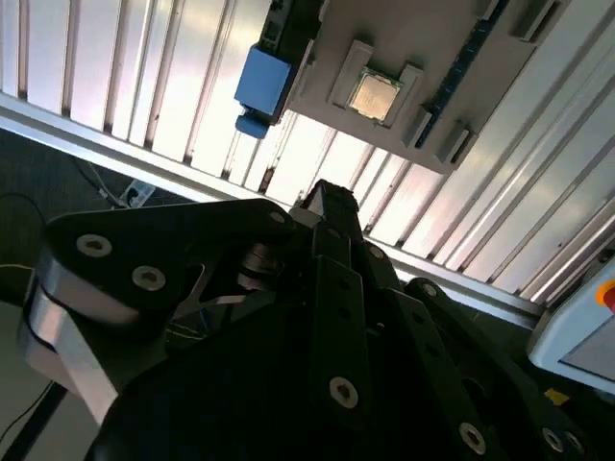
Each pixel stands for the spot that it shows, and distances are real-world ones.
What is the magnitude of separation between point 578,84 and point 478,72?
0.090m

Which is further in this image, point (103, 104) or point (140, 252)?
point (103, 104)

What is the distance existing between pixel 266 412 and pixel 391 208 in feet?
1.148

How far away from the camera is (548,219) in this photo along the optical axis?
39.2cm

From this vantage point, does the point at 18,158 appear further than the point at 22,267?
No

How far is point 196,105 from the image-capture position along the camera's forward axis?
1.149 ft

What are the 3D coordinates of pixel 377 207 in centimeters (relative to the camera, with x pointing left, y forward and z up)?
(-7.5, 40.1, 2.1)

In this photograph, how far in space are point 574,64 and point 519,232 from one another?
0.546 ft

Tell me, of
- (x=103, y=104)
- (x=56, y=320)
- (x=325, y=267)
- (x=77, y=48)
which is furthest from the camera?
(x=103, y=104)

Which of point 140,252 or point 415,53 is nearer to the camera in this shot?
point 140,252

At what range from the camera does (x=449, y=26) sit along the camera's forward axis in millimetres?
300

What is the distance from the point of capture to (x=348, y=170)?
37.7 cm

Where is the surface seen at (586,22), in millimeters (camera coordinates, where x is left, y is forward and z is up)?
(-223, 300, 164)

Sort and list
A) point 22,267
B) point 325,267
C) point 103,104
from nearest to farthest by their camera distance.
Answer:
point 325,267 → point 103,104 → point 22,267

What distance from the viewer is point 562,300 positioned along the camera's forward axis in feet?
1.400

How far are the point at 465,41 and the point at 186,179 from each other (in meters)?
0.287

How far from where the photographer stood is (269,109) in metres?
0.190

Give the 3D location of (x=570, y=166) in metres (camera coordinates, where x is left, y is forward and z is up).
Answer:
(-0.254, 0.361, 0.059)

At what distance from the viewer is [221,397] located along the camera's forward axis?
6.4 centimetres

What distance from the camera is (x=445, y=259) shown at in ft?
1.399

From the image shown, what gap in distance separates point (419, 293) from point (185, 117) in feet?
1.008

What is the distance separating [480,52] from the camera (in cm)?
28.4

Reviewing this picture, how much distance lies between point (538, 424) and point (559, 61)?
337 mm
